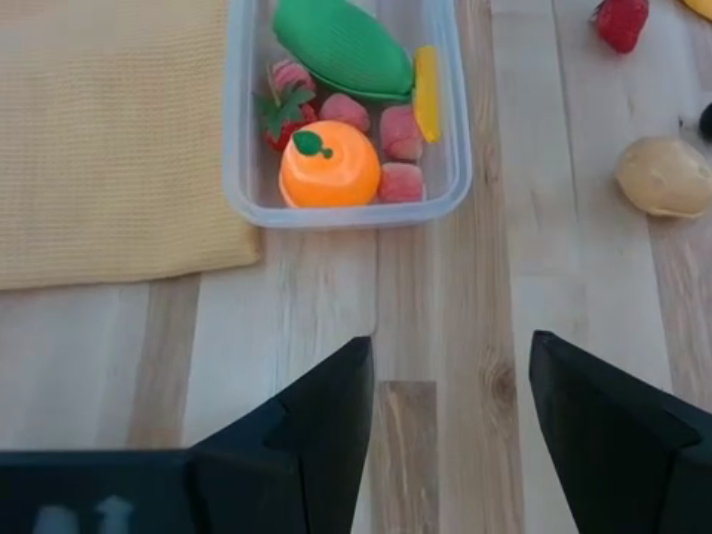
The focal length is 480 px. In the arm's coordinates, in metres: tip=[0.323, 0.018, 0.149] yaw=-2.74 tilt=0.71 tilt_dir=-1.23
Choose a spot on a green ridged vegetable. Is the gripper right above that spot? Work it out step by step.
Green ridged vegetable: at (333, 36)
Where the gripper would land: (413, 412)
Gap right in the picture ≈ -0.046 m
Gap up in the picture ≈ 0.200 m
Picture right, in the arm's axes = (cos(yaw), sin(yaw)) = (cos(-2.74), sin(-2.74)) = (-0.920, -0.391)
Picture up, in the arm's axes = (-sin(yaw), cos(yaw)) = (0.391, -0.920)
Move = gap right · picture right + gap up · picture up = -0.046 · (-0.920, -0.391) + 0.200 · (0.391, -0.920) = (0.121, -0.166) m
Goal = tip + move = (0.323, 0.018) + (0.121, -0.166) = (0.444, -0.148) m
Length of the move = √(0.121² + (-0.166)²) = 0.205 m
Lined up (within 0.02 m)? 0.205 ≥ 0.02, so no
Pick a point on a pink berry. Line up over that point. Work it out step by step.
Pink berry: at (402, 140)
Where the gripper would land: (413, 412)
Gap right in the picture ≈ -0.006 m
Gap up in the picture ≈ 0.148 m
Picture right, in the arm's axes = (cos(yaw), sin(yaw)) = (cos(-2.74), sin(-2.74)) = (-0.920, -0.391)
Picture up, in the arm's axes = (-sin(yaw), cos(yaw)) = (0.391, -0.920)
Move = gap right · picture right + gap up · picture up = -0.006 · (-0.920, -0.391) + 0.148 · (0.391, -0.920) = (0.063, -0.134) m
Goal = tip + move = (0.323, 0.018) + (0.063, -0.134) = (0.386, -0.116) m
Length of the move = √(0.063² + (-0.134)²) = 0.148 m
Lined up to begin with (within 0.02 m)? 0.148 ≥ 0.02, so no
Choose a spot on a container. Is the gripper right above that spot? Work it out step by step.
Container: at (260, 199)
Where the gripper would land: (413, 412)
Gap right in the picture ≈ -0.080 m
Gap up in the picture ≈ 0.105 m
Picture right, in the arm's axes = (cos(yaw), sin(yaw)) = (cos(-2.74), sin(-2.74)) = (-0.920, -0.391)
Picture up, in the arm's axes = (-sin(yaw), cos(yaw)) = (0.391, -0.920)
Move = gap right · picture right + gap up · picture up = -0.080 · (-0.920, -0.391) + 0.105 · (0.391, -0.920) = (0.115, -0.065) m
Goal = tip + move = (0.323, 0.018) + (0.115, -0.065) = (0.438, -0.047) m
Length of the move = √(0.115² + (-0.065)²) = 0.132 m
Lined up (within 0.02 m)? 0.132 ≥ 0.02, so no
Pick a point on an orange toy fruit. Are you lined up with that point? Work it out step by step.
Orange toy fruit: at (330, 172)
Where the gripper would land: (413, 412)
Gap right in the picture ≈ -0.042 m
Gap up in the picture ≈ 0.110 m
Picture right, in the arm's axes = (cos(yaw), sin(yaw)) = (cos(-2.74), sin(-2.74)) = (-0.920, -0.391)
Picture up, in the arm's axes = (-sin(yaw), cos(yaw)) = (0.391, -0.920)
Move = gap right · picture right + gap up · picture up = -0.042 · (-0.920, -0.391) + 0.110 · (0.391, -0.920) = (0.082, -0.085) m
Goal = tip + move = (0.323, 0.018) + (0.082, -0.085) = (0.405, -0.067) m
Length of the move = √(0.082² + (-0.085)²) = 0.118 m
Lined up (within 0.02 m)? 0.118 ≥ 0.02, so no
